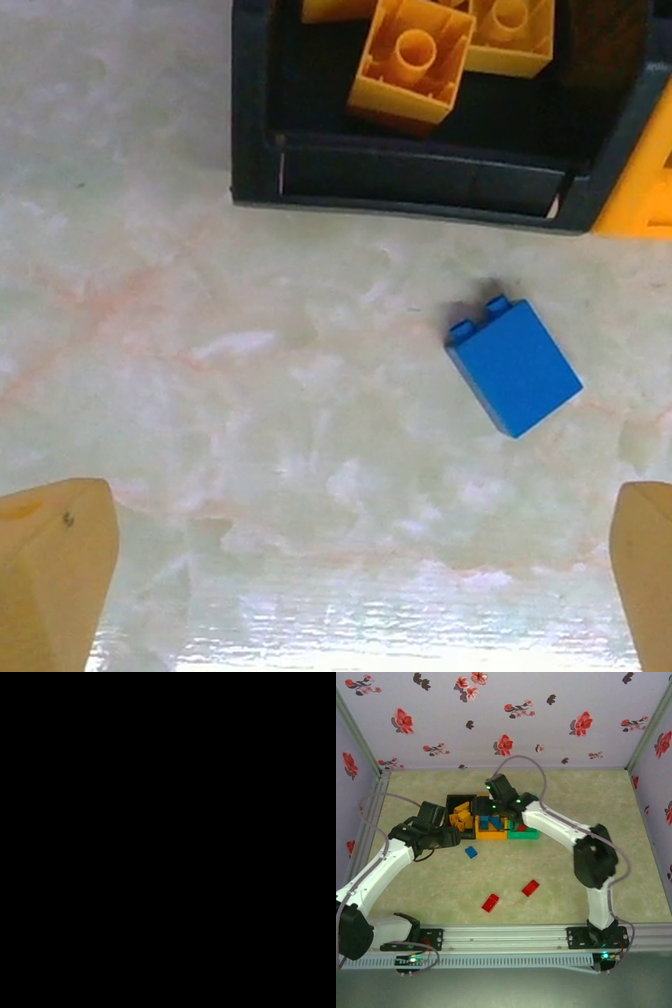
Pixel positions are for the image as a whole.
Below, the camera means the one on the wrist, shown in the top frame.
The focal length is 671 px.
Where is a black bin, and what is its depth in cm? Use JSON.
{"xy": [407, 181], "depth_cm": 21.1}
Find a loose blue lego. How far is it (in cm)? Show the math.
Pixel: (513, 368)
Opposite edges: (480, 315), (546, 416)
Size in pixels = sqrt((546 - 480)**2 + (416 - 315)**2) = 121 px
True size ~ 4.2 cm
Depth = focal length * true size / size in pixels = 671 * 4.2 / 121 = 23.3 cm
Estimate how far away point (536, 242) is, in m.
0.255
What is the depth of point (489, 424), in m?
0.246
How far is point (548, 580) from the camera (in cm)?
24.4
